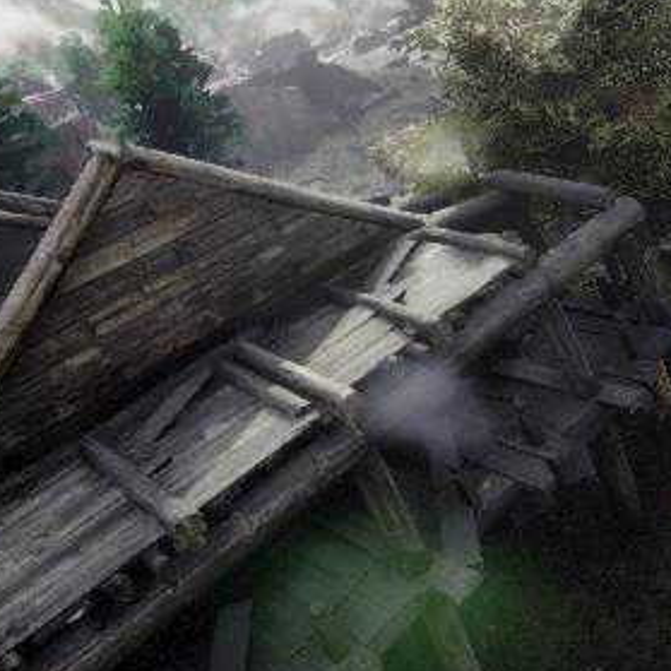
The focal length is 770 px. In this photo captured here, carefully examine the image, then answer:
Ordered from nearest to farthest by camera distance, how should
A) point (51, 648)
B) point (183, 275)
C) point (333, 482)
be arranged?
point (51, 648), point (333, 482), point (183, 275)

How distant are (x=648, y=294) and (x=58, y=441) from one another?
9.68 metres

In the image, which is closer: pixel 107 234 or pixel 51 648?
pixel 51 648

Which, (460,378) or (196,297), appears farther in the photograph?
(460,378)

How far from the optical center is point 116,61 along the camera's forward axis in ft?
87.9

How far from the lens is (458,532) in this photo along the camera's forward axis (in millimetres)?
10572

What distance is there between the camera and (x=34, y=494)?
9.69m

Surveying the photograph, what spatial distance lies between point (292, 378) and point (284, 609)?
123 inches

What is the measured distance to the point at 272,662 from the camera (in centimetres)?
999

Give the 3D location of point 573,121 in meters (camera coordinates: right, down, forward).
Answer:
(4.96, -4.45, 15.16)

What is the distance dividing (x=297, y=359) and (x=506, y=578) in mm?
5775

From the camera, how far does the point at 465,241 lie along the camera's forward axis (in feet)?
40.9

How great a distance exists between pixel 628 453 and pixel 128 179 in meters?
10.1

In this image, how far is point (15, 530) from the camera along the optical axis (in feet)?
30.3

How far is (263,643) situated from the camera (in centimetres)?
1031

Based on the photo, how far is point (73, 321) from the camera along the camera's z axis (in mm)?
10161

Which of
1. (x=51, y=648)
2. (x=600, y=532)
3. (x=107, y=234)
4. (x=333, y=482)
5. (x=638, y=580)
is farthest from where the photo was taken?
(x=600, y=532)

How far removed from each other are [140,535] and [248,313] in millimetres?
3834

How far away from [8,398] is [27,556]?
2028mm

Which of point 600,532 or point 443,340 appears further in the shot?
point 600,532

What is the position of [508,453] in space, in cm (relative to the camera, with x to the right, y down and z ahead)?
(269, 177, 1177)

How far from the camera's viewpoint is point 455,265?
39.4ft

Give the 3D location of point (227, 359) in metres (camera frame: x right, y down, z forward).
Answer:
(-1.44, 0.29, 10.97)
